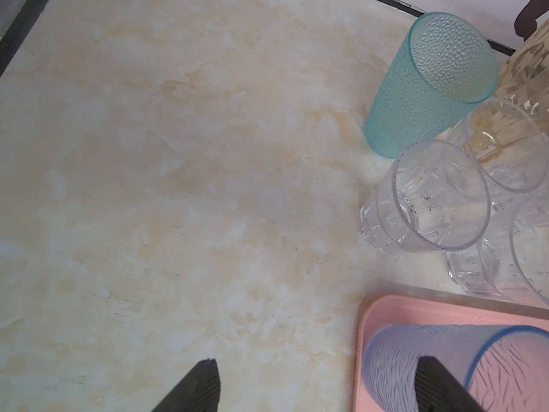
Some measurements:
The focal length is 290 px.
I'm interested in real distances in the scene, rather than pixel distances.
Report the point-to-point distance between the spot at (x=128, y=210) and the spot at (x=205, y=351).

0.129 m

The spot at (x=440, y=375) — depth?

0.074 m

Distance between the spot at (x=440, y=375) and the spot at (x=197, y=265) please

0.215 m

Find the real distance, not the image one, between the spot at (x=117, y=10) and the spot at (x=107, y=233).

0.217 m

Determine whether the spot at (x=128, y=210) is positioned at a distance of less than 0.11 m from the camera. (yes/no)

No

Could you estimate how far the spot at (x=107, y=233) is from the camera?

0.260 m

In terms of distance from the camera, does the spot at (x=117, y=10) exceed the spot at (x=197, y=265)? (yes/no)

Yes

